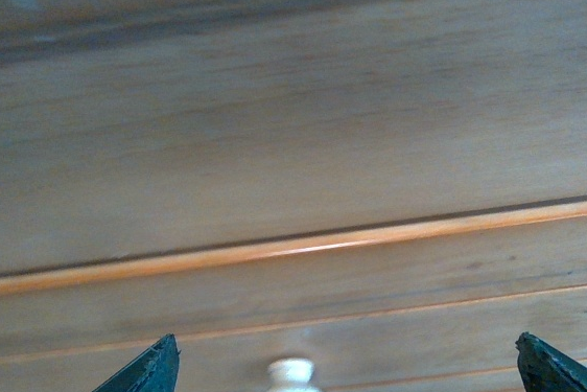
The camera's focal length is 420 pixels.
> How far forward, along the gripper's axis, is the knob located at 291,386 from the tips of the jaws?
4.4 centimeters
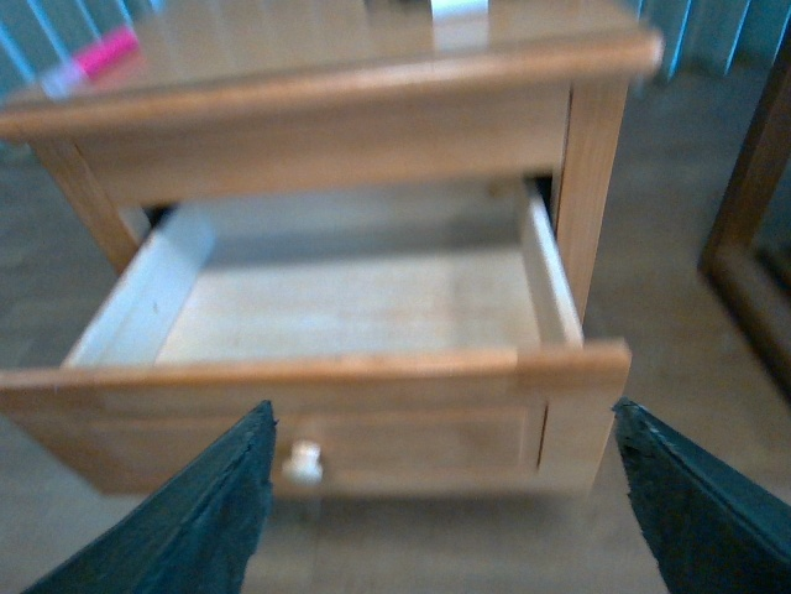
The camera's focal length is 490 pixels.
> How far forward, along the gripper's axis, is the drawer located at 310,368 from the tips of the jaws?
12.8 centimeters
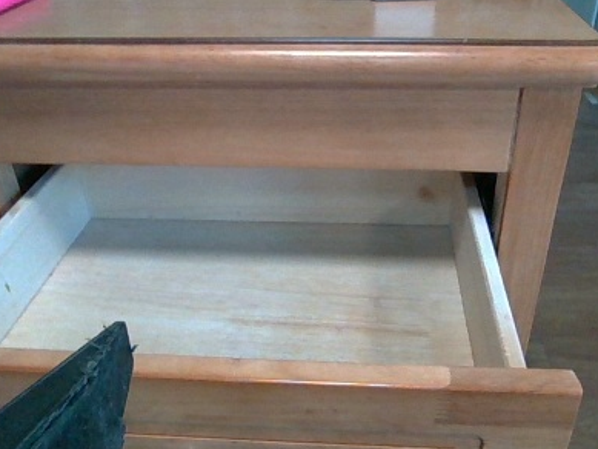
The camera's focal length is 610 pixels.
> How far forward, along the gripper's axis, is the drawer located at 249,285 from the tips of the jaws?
30.3 centimeters
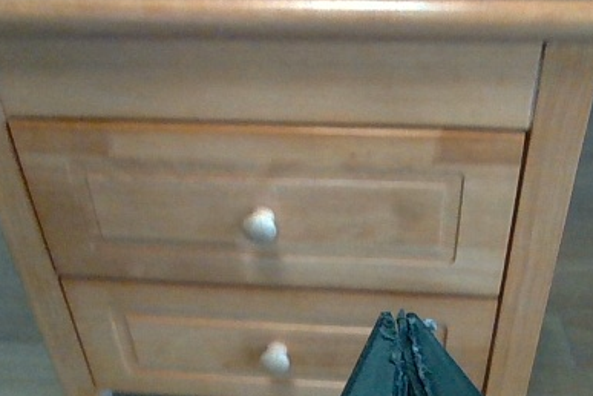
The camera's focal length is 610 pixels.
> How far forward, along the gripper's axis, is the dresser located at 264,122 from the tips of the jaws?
31.4 centimeters
